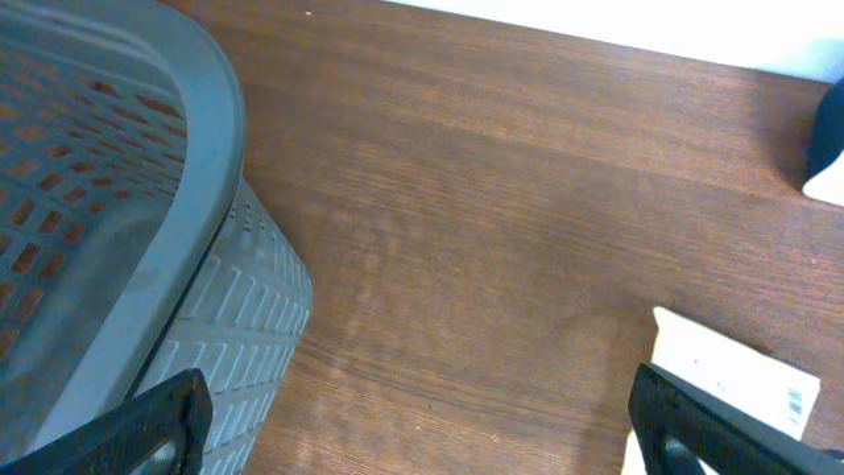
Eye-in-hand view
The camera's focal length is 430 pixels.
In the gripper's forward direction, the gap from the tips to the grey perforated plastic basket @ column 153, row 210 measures thirty-one centimetres.
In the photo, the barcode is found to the right of the gripper.
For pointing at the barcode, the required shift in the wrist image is down.
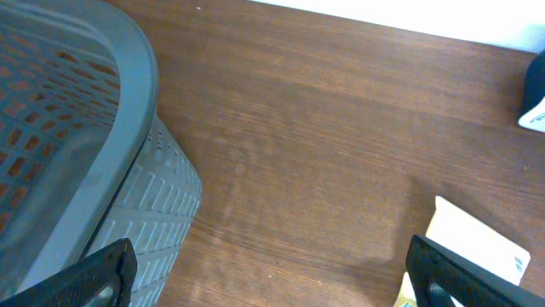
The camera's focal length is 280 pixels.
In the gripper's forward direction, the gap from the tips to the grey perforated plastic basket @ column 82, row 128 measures thirty-one centimetres.
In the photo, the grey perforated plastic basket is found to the left of the gripper.
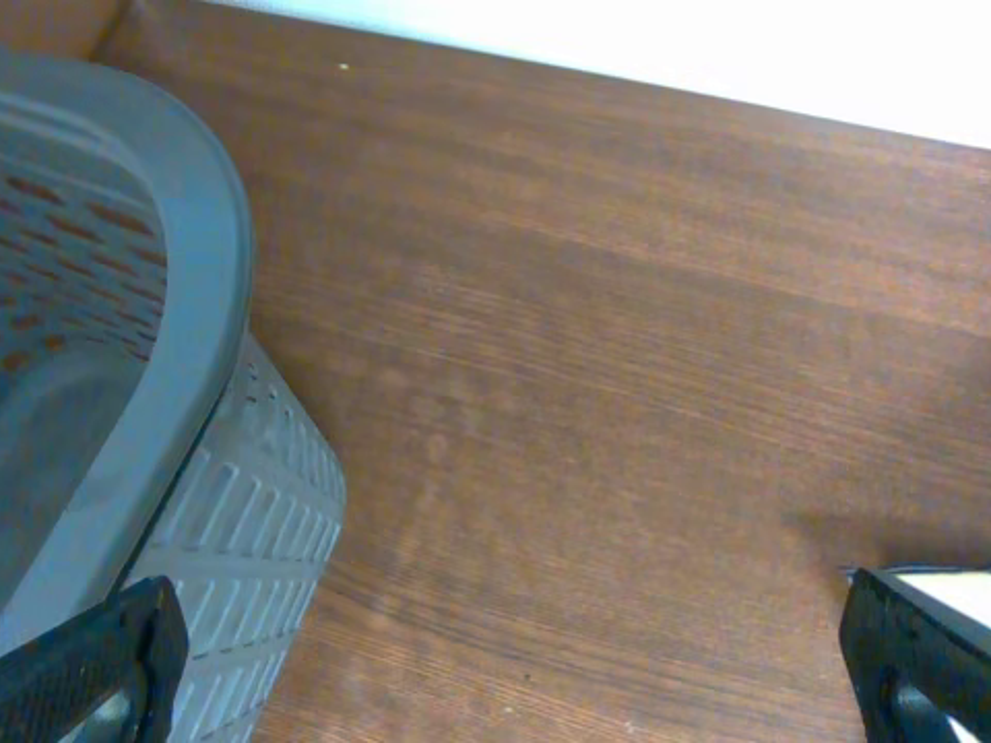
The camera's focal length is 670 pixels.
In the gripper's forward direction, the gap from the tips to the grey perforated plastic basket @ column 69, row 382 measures thirty centimetres.
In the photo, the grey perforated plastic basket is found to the left of the gripper.
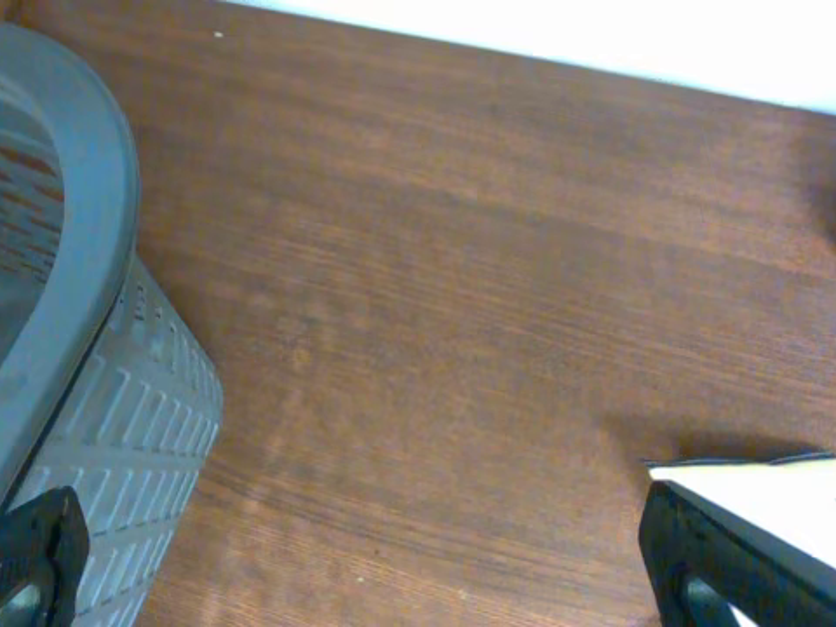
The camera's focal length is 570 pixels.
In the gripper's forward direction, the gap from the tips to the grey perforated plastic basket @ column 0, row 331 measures twenty-nine centimetres.
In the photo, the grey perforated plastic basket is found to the left of the gripper.
